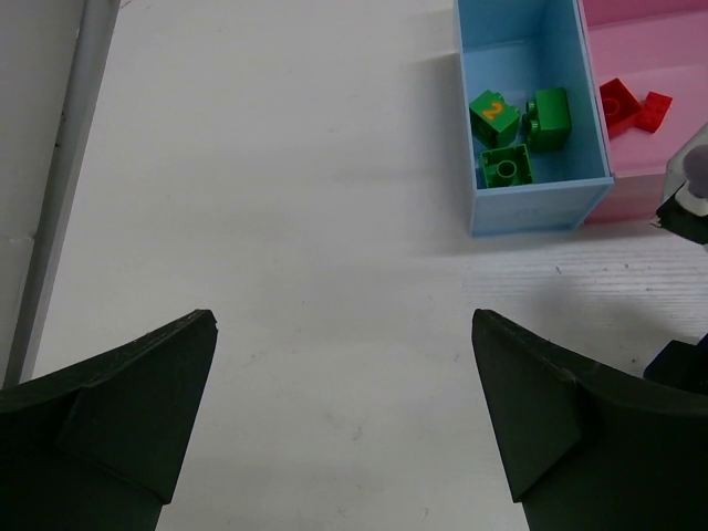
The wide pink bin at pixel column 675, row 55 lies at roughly 0.317 metres from the camera.
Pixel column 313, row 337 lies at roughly 0.321 metres from the camera.
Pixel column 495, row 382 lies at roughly 0.126 metres from the camera.
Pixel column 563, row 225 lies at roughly 0.296 metres from the camera.
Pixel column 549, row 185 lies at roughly 0.238 metres from the camera.
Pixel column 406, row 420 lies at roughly 0.293 metres from the camera.
